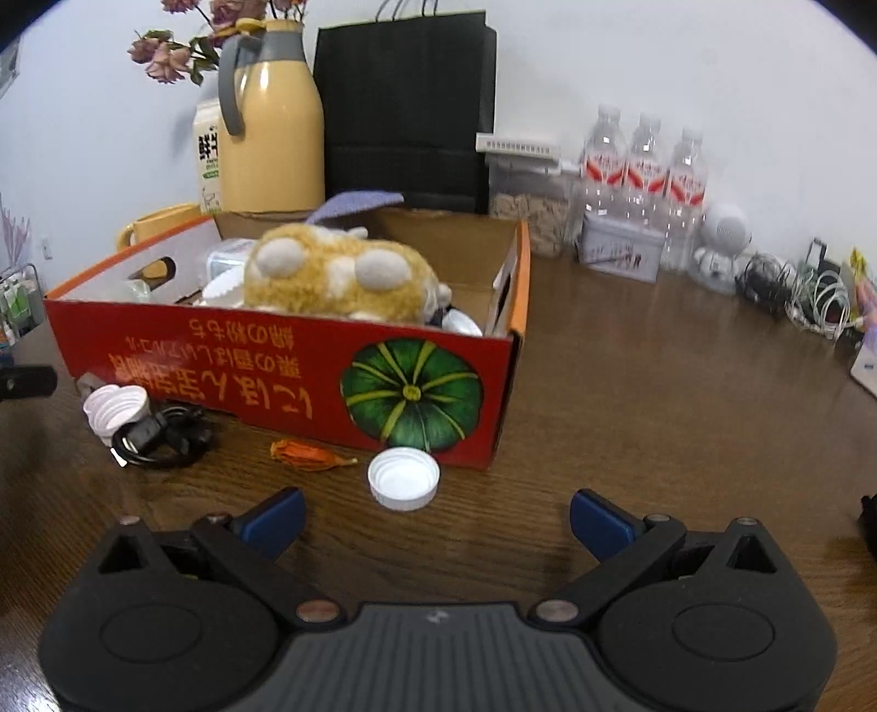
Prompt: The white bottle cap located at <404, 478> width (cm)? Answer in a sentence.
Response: The physical width of the white bottle cap located at <404, 478> comes out to 3.0 cm.

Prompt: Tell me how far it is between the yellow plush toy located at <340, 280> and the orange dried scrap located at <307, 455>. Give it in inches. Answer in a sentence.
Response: The distance of the yellow plush toy located at <340, 280> from the orange dried scrap located at <307, 455> is about 3.2 in.

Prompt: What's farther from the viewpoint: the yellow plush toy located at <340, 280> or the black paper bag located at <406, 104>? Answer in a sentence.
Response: Comparing the black paper bag located at <406, 104> and the yellow plush toy located at <340, 280>, the more distant object is the black paper bag.

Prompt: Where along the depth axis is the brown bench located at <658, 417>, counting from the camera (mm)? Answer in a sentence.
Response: Along the camera's viewing axis, the brown bench located at <658, 417> is 228 mm out.

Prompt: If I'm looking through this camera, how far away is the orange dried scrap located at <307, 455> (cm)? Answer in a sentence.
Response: The estimated depth of the orange dried scrap located at <307, 455> from the camera is 17.4 cm.

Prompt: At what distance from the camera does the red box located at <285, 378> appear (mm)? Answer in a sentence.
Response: Along the camera's viewing axis, the red box located at <285, 378> is 172 mm out.

